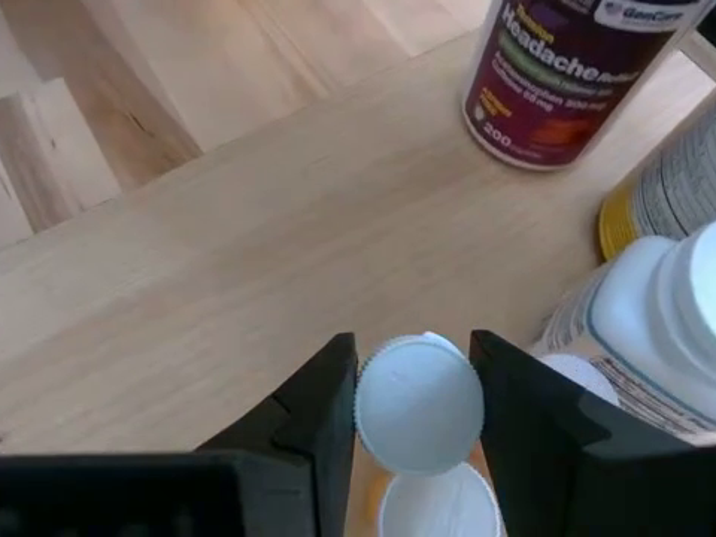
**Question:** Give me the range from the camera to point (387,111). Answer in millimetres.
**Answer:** 209

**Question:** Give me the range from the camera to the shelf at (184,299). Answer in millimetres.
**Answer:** 173

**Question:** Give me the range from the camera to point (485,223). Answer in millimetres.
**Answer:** 190

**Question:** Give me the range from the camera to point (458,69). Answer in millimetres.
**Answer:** 219

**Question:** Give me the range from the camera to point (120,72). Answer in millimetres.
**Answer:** 260

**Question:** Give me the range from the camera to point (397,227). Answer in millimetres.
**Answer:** 188

